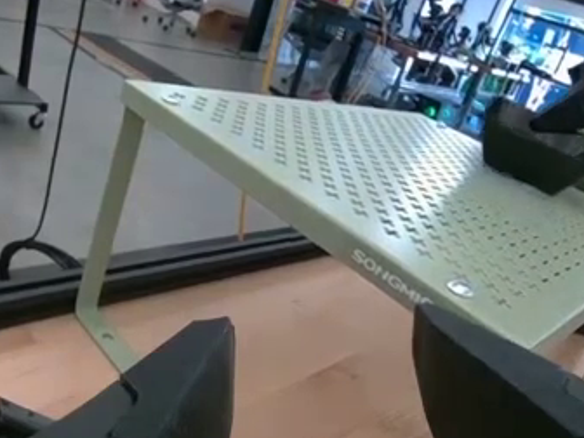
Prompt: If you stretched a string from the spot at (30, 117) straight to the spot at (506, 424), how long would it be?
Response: approximately 119.1 inches

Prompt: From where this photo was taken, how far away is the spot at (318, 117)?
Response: approximately 14.3 inches

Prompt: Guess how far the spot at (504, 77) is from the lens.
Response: approximately 158.9 inches

